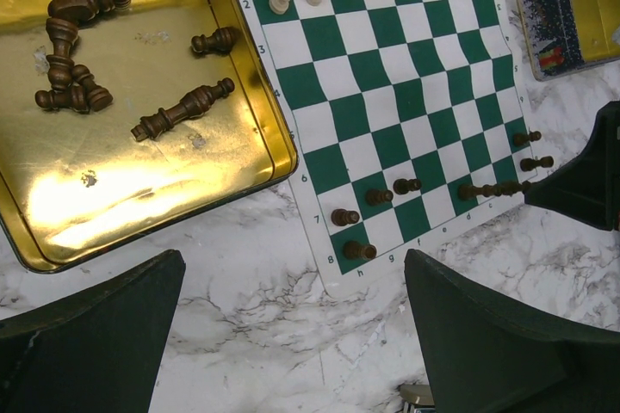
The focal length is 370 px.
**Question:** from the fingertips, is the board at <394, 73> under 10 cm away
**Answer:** no

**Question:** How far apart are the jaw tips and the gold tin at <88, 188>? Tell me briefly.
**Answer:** Distance is 17.4 cm.

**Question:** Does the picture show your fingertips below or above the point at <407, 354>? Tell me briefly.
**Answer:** In the picture, the fingertips are above the point at <407, 354>.

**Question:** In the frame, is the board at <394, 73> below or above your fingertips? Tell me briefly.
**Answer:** In the frame, the board at <394, 73> is above the fingertips.

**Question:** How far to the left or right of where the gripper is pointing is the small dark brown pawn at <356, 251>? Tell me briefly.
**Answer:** For the small dark brown pawn at <356, 251>: 4.7 cm right.

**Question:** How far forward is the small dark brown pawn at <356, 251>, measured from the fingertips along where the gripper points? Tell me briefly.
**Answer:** Estimated 9.5 cm.

